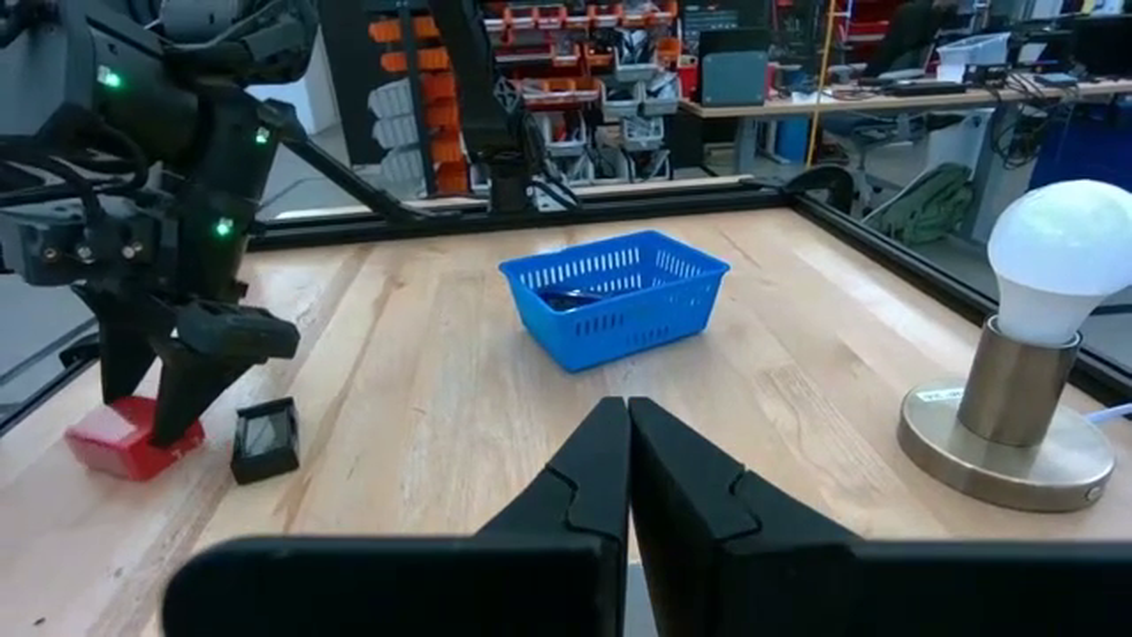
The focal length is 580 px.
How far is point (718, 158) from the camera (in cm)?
317.5
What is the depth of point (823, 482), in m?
0.309
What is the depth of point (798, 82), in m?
2.432
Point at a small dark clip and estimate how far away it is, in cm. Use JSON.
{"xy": [266, 439], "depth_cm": 34.5}
